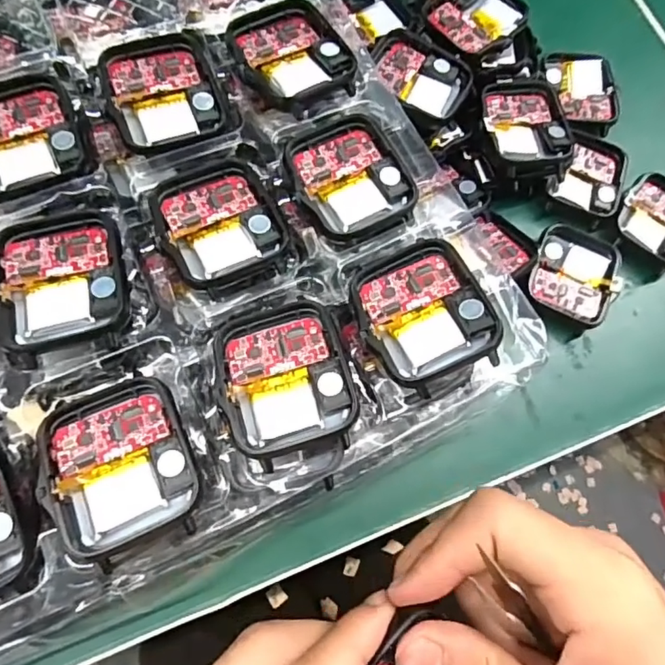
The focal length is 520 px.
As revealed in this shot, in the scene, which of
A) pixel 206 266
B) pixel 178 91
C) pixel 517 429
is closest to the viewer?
pixel 206 266

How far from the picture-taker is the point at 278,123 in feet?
0.608

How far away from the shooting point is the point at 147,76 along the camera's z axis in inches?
7.25

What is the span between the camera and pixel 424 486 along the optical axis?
0.692 ft

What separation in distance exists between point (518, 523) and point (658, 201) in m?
0.177

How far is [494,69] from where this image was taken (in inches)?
9.32

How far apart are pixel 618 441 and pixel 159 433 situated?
1.045 m

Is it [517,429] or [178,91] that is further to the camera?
[517,429]

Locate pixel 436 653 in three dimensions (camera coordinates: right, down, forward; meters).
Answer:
(0.033, 0.101, 0.163)

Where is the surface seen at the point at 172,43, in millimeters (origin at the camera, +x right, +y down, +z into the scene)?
(-59, -106, 190)

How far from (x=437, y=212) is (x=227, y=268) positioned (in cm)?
10.8

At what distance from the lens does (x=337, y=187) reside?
18.2 centimetres

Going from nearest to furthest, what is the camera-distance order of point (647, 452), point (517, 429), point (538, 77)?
point (517, 429)
point (538, 77)
point (647, 452)

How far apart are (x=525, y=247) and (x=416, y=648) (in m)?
0.162

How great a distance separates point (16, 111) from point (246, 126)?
3.09 inches

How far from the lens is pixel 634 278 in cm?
24.0

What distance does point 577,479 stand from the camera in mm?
938

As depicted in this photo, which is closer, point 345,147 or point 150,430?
point 150,430

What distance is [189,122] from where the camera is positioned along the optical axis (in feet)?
0.605

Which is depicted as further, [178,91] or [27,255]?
[178,91]

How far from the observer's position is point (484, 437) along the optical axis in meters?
0.214

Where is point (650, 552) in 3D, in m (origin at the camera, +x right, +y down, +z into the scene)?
(0.564, 0.391, 0.917)
